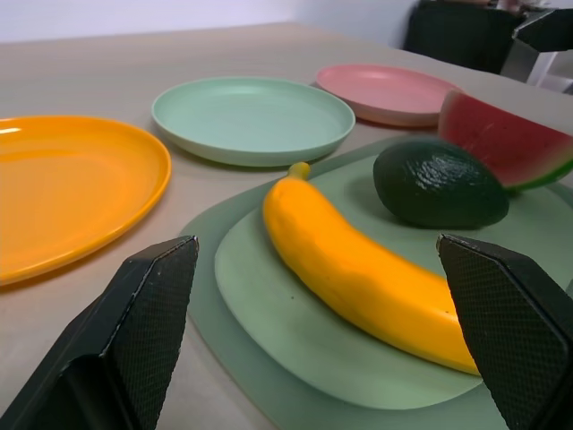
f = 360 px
closest to lens, the spot at (170,147) or the pale green mat near (295,358) ... pale green mat near (295,358)
3D distance between the banana near (358,277) and the orange-yellow plate near (62,192) (centimeters) ... 21
the spot at (105,131) depth estimate (centimeters) ... 30
the orange-yellow plate near (62,192) z-depth (centimeters) ... 24
the pale green mat near (295,358) to the spot at (66,310) straight line (centimeters) ... 11
farther item, the spot at (309,126) vs the banana near (358,277) ... spot at (309,126)
deeper of the spot at (547,210) and the spot at (47,231) ... spot at (547,210)
distance between the spot at (547,210) and the spot at (170,147) (centimeters) ... 31
